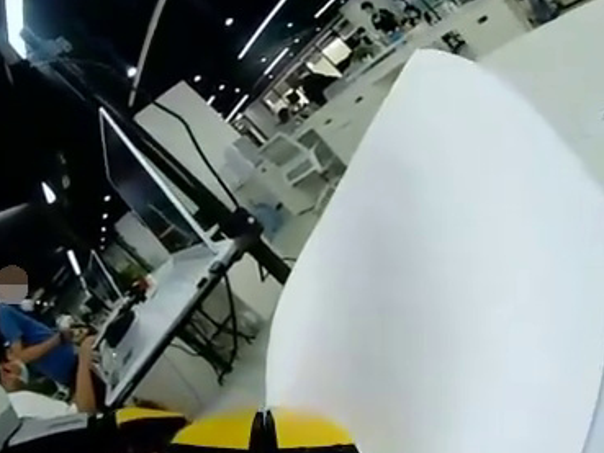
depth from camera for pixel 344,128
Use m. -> 2.669 m
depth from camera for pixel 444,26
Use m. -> 2.081 m
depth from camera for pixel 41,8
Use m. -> 1.827 m
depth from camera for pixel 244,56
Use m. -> 5.150 m
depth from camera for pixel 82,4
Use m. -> 2.164 m
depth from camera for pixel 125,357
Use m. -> 0.421 m
